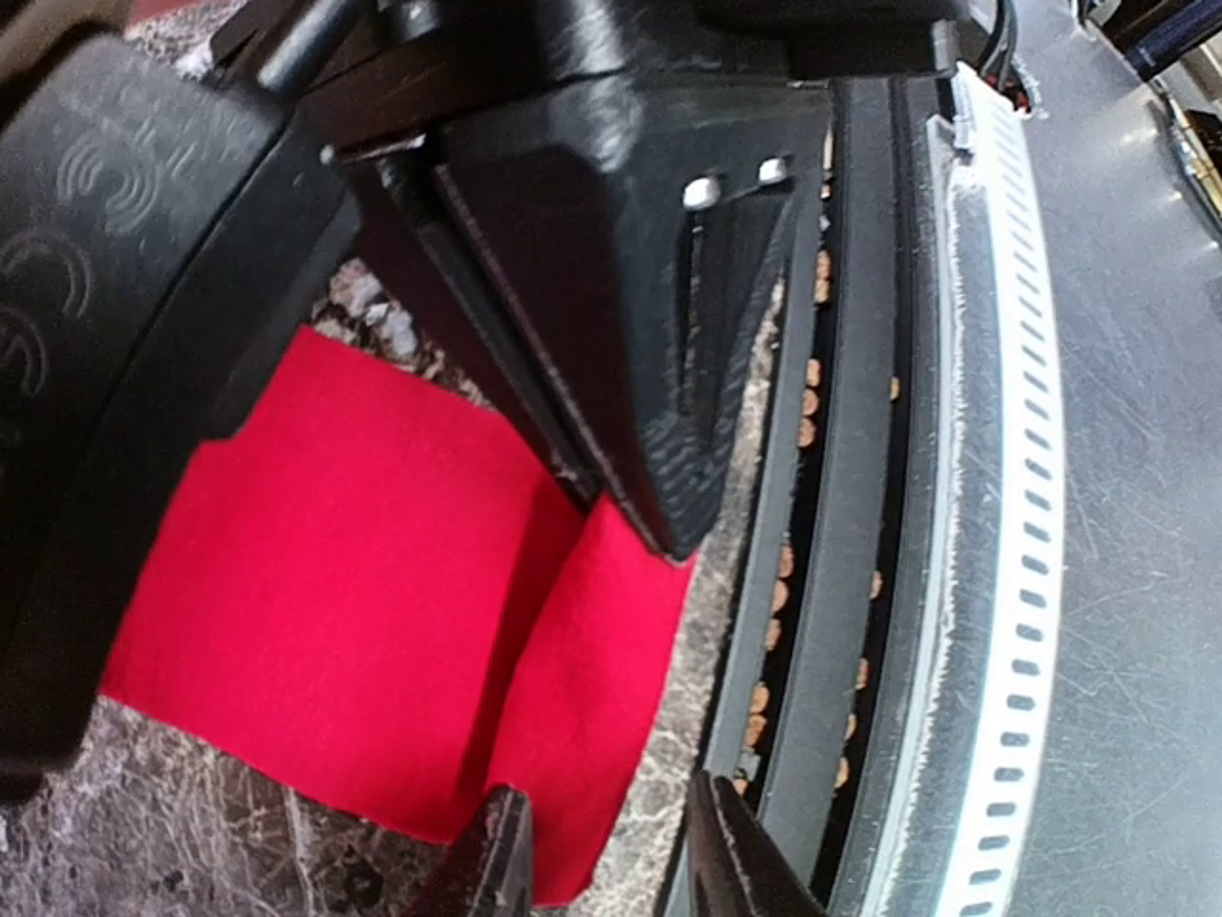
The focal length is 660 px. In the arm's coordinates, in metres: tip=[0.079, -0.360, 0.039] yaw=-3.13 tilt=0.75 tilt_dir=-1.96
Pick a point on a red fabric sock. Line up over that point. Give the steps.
Red fabric sock: at (379, 610)
Spot straight below the gripper: (587, 789)
Gap right in the picture ≈ -0.034 m
Gap up in the picture ≈ 0.029 m
Picture right, in the arm's axes = (cos(yaw), sin(yaw)) = (cos(-3.13), sin(-3.13)) = (-1.000, -0.012)
Picture up, in the arm's axes = (-sin(yaw), cos(yaw)) = (0.012, -1.000)
Move = gap right × picture right + gap up × picture up = -0.034 × (-1.000, -0.012) + 0.029 × (0.012, -1.000) = (0.034, -0.029) m
New position = tip + move = (0.079, -0.360) + (0.034, -0.029) = (0.113, -0.389) m
Distance to move = √(0.034² + (-0.029)²) = 0.045 m
Lined up before moving (within 0.02 m)? 0.045 ≥ 0.02, so no
